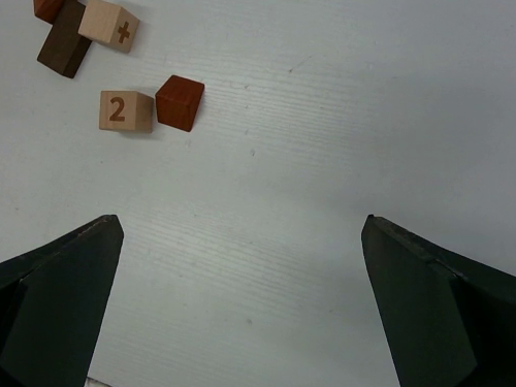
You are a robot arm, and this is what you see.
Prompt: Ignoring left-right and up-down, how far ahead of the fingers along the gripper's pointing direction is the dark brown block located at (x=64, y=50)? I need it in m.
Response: ~0.205 m

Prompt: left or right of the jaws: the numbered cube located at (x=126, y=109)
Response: left

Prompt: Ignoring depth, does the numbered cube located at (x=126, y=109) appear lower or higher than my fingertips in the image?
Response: higher

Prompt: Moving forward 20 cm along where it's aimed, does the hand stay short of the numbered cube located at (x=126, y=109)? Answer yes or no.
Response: no

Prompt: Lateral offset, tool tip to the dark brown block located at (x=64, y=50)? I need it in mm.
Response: 143 mm to the left

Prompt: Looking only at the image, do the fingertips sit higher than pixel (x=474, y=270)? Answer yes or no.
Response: yes

